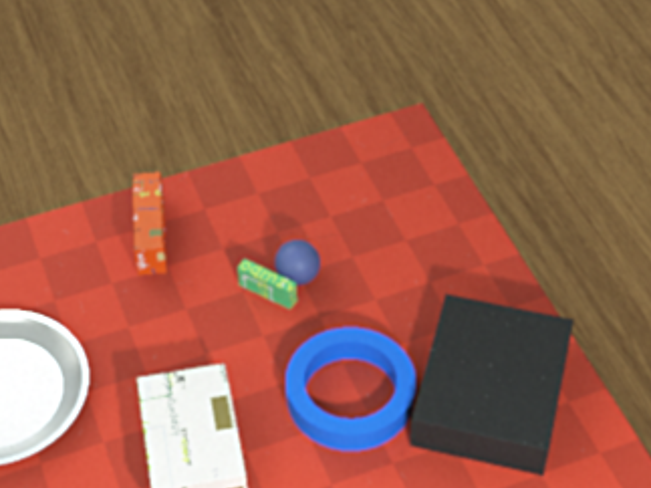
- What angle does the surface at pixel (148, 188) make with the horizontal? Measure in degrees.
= 0
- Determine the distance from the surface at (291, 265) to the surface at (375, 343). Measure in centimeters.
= 11
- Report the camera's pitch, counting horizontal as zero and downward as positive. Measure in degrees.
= 50
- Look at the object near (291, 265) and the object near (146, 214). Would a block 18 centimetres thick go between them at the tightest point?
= no
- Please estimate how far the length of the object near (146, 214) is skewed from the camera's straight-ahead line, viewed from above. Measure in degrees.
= 5
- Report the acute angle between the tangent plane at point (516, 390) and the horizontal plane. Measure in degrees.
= 0
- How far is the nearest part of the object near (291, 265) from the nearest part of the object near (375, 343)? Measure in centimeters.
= 6
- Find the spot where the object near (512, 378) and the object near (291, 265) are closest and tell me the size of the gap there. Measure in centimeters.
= 11
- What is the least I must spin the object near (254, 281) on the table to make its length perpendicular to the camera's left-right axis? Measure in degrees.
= 59
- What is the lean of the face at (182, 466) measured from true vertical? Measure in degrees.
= 90
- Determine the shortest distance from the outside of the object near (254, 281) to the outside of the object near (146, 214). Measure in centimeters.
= 7
